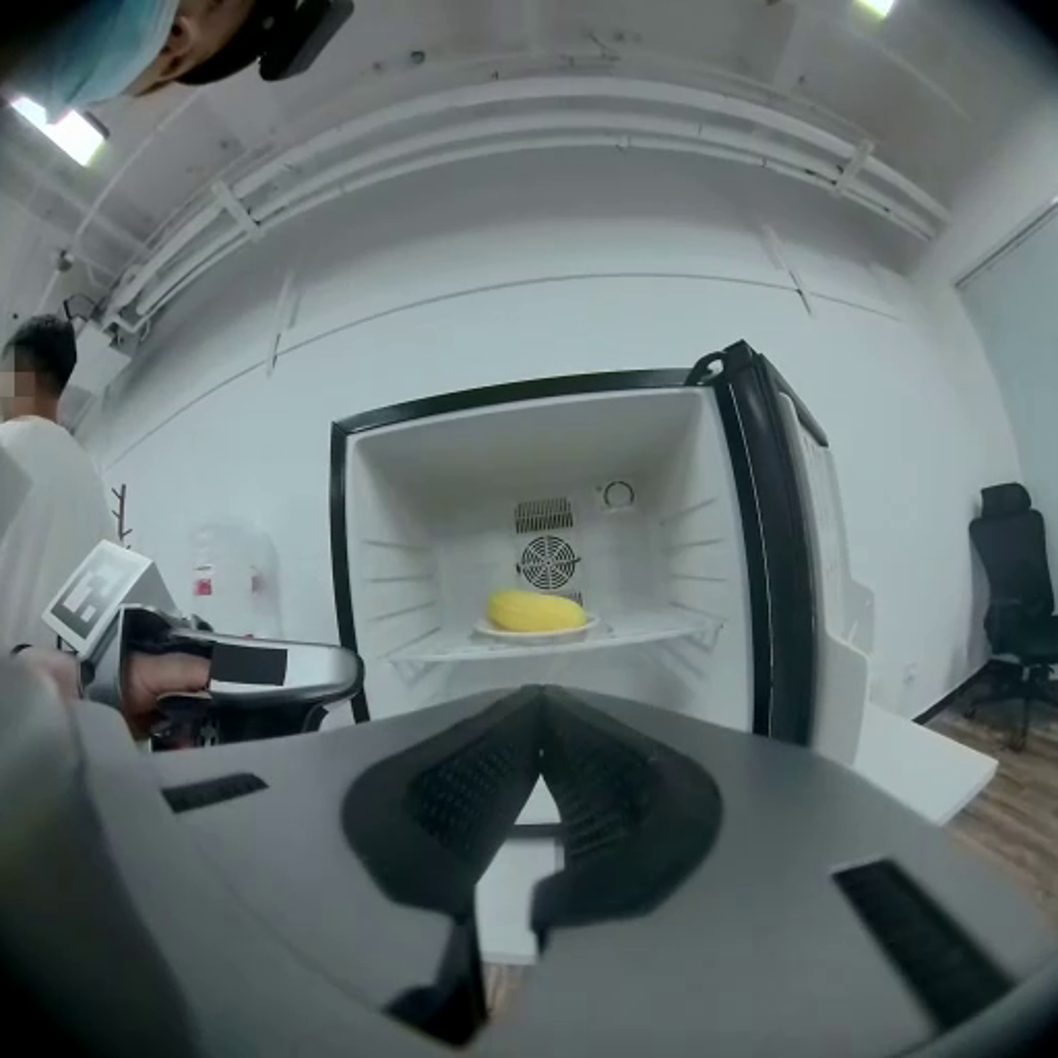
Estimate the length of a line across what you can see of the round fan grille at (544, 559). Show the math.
Actual size ≈ 8.3 cm
Opposite edges: (528, 543), (567, 583)
Size in the image = sqrt((567 - 528)^2 + (583 - 543)^2) = 56 px
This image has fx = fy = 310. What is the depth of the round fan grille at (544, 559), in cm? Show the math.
Depth = focal length * actual size / size in the image = 310 * 8.3 / 56 = 45.9 cm
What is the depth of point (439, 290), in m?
1.049
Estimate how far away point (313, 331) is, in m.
1.069
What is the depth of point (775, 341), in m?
0.970
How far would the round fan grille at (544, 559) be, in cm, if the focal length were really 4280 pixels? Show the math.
Depth = focal length * actual size / size in the image = 4280 * 8.3 / 56 = 634.4 cm
